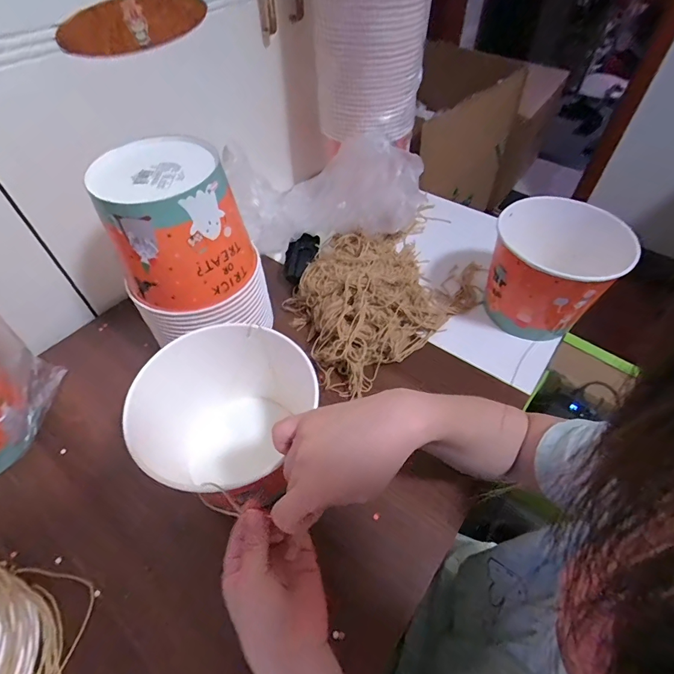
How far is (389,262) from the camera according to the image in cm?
60.3

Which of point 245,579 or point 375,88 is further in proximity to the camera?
point 375,88

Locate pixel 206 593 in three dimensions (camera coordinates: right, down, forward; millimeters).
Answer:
(-122, 240, 363)

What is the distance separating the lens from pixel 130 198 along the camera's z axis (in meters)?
0.363

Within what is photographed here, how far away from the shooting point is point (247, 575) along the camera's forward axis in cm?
27.9

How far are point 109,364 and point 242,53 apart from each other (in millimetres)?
524

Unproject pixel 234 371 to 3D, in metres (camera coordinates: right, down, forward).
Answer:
(-0.127, 0.043, 0.481)

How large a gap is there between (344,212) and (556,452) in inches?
18.11

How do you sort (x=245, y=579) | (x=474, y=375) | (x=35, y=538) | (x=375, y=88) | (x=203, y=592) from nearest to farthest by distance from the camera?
(x=245, y=579) < (x=203, y=592) < (x=35, y=538) < (x=474, y=375) < (x=375, y=88)

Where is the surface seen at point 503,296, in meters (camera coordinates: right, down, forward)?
(0.233, -0.057, 0.543)

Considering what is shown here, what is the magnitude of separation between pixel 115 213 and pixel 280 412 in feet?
0.910

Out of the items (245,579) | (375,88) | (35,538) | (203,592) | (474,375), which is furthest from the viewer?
(375,88)

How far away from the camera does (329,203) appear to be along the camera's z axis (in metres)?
0.634

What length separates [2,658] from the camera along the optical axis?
12.08 inches

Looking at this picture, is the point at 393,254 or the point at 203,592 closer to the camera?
the point at 203,592

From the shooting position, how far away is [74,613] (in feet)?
1.183

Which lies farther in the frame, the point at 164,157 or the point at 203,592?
the point at 164,157

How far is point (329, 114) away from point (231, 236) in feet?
1.245

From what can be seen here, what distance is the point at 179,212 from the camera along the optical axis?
370mm

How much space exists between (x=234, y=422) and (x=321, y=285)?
220 mm

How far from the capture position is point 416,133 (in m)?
1.143

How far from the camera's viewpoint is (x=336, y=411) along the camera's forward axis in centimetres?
28.1

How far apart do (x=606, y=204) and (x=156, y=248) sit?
7.944ft
